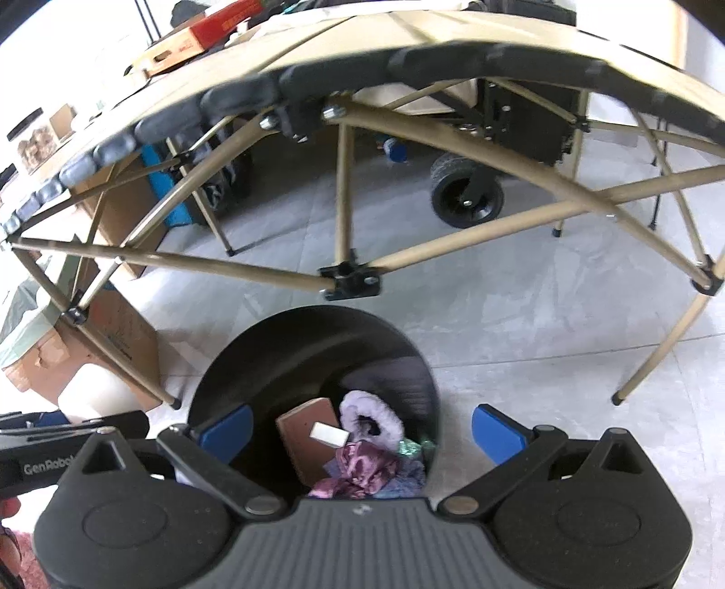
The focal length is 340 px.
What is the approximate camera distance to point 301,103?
0.146m

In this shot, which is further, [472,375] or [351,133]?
[472,375]

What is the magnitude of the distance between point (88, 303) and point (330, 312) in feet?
1.070

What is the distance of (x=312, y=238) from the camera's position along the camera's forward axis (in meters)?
0.806

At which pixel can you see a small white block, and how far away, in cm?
(328, 435), 39.1 cm

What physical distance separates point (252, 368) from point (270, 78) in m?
0.298

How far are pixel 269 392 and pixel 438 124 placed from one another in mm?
325

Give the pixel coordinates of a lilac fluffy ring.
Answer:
[367,412]

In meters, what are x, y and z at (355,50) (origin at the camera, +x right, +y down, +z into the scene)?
(-0.003, -0.082, 0.076)

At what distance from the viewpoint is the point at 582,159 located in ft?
2.938

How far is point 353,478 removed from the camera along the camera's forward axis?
0.362m

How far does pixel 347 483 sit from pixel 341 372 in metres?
0.139

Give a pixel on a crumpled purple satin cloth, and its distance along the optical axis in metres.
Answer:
(358, 469), 0.363 metres

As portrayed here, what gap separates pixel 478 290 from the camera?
0.640 m

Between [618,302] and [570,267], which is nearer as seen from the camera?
[618,302]

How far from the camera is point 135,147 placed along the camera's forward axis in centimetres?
9.2

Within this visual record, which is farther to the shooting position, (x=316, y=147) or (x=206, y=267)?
(x=316, y=147)

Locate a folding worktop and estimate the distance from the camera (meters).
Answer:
(453,68), 0.072 meters

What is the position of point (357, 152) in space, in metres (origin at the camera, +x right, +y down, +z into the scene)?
(-0.025, -0.591, 1.045)

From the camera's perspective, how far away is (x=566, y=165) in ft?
2.867

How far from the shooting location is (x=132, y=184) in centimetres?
74.8
